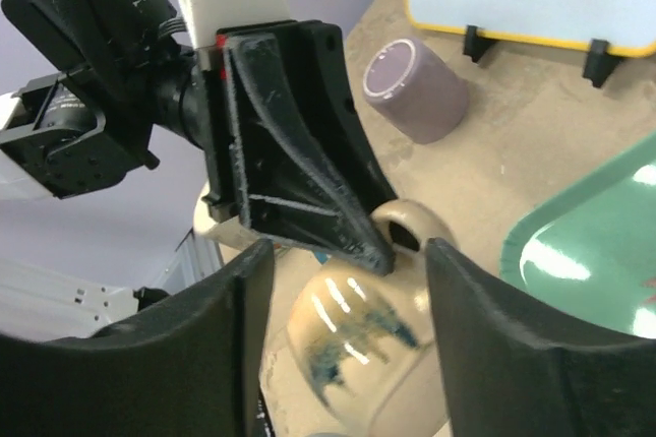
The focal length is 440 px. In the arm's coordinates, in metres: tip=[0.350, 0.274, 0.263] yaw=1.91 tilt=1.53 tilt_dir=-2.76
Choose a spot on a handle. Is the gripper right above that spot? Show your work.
Handle: at (402, 212)
Where the gripper would land: (597, 375)
Gap right in the image ~ -0.004 m
Gap up in the image ~ 0.032 m
Image right, in the arm's axes = (cos(yaw), sin(yaw)) = (cos(1.91), sin(1.91)) = (-0.333, 0.943)
Image up, in the arm's axes = (-sin(yaw), cos(yaw)) = (-0.943, -0.333)
Move = gap right * image right + gap up * image up = -0.004 * (-0.333, 0.943) + 0.032 * (-0.943, -0.333) = (-0.029, -0.014) m
Target = tip + move = (0.350, 0.274) + (-0.029, -0.014) = (0.321, 0.260) m
Length of the move = sqrt((-0.029)**2 + (-0.014)**2) = 0.032 m
Lined up (within 0.02 m)? 0.032 >= 0.02, so no
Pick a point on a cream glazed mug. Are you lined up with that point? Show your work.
Cream glazed mug: at (360, 325)
Where the gripper would land: (597, 375)
Gap right in the image ~ -0.043 m
Gap up in the image ~ -0.004 m
Image right, in the arm's axes = (cos(yaw), sin(yaw)) = (cos(1.91), sin(1.91)) = (-0.333, 0.943)
Image up, in the arm's axes = (-sin(yaw), cos(yaw)) = (-0.943, -0.333)
Move = gap right * image right + gap up * image up = -0.043 * (-0.333, 0.943) + (-0.004) * (-0.943, -0.333) = (0.018, -0.039) m
Target = tip + move = (0.350, 0.274) + (0.018, -0.039) = (0.368, 0.235) m
Length of the move = sqrt(0.018**2 + (-0.039)**2) = 0.043 m
Lined up (within 0.02 m)? 0.043 >= 0.02, so no
